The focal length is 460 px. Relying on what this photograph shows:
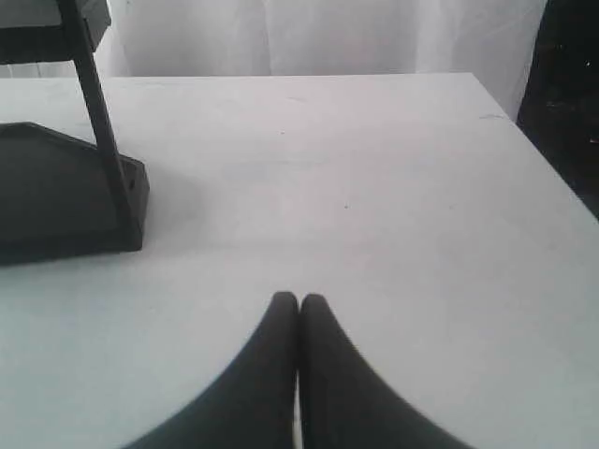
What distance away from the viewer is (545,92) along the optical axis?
1.918 m

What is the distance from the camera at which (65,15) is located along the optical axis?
0.863ft

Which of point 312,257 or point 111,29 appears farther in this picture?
point 111,29

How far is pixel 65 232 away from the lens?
370mm

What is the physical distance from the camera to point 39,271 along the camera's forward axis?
358 mm

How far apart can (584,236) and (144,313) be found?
34.8 cm

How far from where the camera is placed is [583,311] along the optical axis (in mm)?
316

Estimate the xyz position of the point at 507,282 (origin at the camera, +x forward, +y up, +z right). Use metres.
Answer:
(0.339, -0.057, 0.153)

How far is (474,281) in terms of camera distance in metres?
0.342

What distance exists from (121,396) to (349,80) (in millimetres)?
506

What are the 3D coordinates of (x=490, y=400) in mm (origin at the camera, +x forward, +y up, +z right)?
(266, -112, 110)

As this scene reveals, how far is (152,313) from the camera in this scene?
32.3 cm

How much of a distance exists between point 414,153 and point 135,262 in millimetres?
297

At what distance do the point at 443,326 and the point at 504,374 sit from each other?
0.148 feet

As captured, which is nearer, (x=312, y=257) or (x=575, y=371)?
(x=575, y=371)

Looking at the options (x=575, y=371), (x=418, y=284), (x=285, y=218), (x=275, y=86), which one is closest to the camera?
(x=575, y=371)

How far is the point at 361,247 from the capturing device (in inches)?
14.70

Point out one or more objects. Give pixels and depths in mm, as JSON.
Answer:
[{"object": "table", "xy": [374, 167], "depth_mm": 469}]
